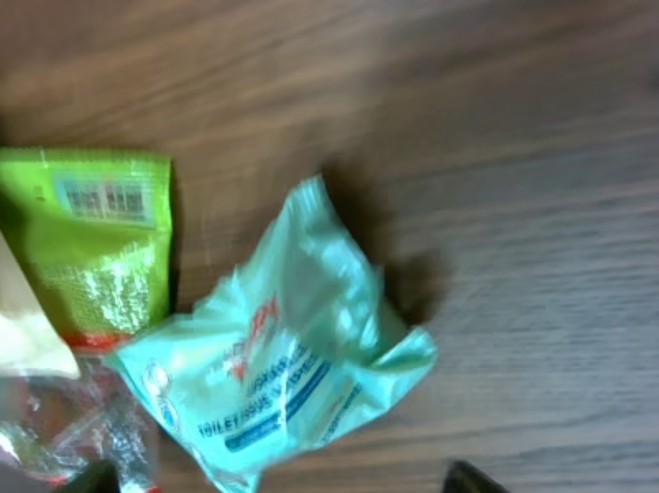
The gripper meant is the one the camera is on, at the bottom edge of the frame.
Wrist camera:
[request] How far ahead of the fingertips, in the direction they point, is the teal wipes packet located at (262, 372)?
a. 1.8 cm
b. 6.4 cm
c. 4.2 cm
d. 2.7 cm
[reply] b.
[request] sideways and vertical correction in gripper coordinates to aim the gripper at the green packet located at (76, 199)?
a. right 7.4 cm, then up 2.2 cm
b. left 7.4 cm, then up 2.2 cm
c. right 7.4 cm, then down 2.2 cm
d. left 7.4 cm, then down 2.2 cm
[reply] b.
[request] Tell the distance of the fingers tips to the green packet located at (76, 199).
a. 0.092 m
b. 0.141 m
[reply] b.
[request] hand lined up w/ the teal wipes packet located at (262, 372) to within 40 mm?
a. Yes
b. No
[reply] a.
